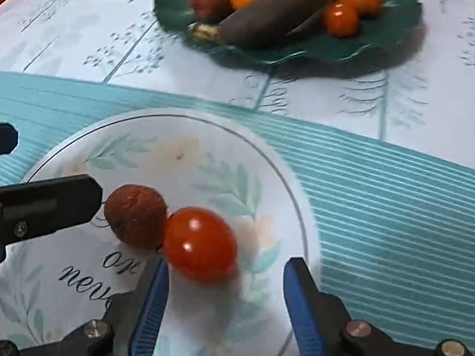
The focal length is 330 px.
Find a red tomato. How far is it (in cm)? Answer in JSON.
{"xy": [198, 240], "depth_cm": 13.6}
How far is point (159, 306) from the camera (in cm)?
10.5
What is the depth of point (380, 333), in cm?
7.3
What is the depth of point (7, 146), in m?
0.16
